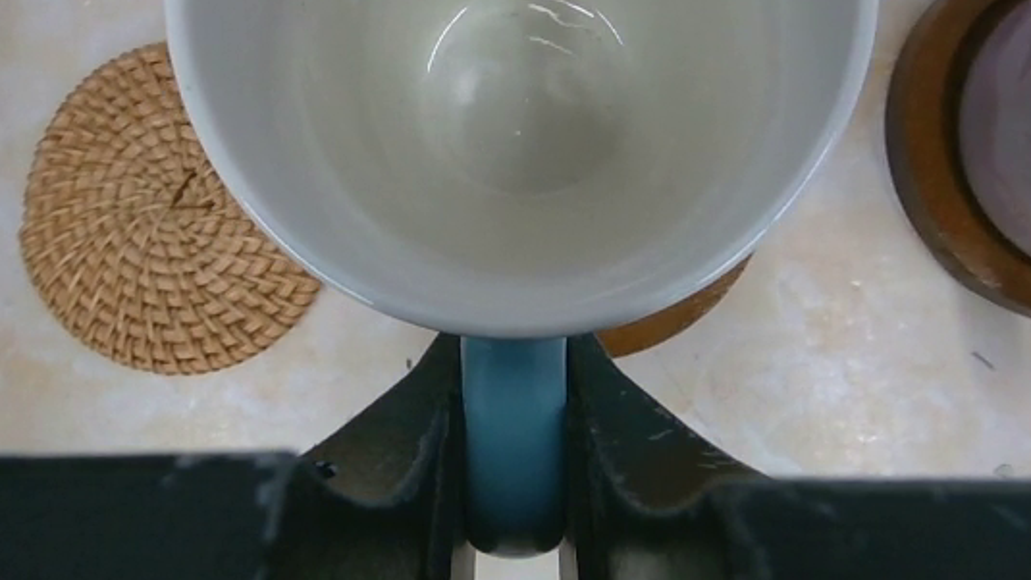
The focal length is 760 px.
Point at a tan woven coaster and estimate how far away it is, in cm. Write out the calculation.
Position in the image: (151, 266)
Edges: (61, 106), (228, 365)
Size in the image = √((228 − 61)² + (365 − 106)²) = 308 px
Real size ≈ 9.4 cm
Depth = focal length × real size / size in the image = 760 × 9.4 / 308 = 23.2 cm
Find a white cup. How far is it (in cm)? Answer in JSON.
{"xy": [519, 31], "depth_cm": 14.0}
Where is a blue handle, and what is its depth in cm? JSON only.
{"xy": [511, 374], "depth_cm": 10.0}
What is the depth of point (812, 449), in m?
0.210
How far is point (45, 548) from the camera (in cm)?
3.2
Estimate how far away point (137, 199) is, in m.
0.221
